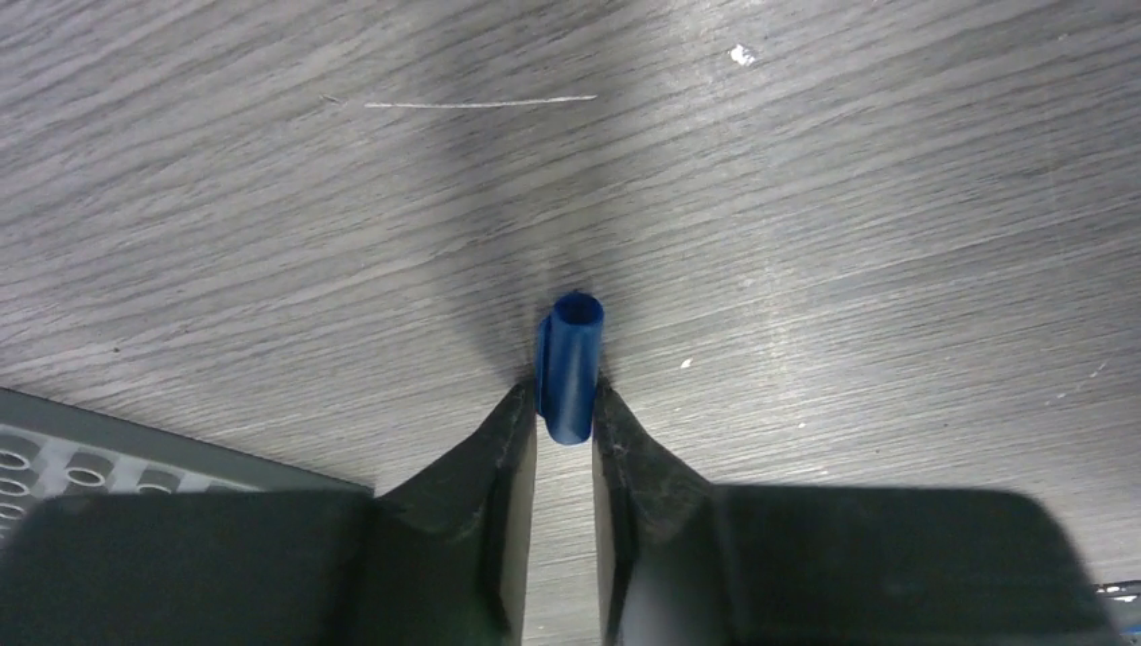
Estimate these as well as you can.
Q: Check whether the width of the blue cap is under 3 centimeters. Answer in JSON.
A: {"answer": true}
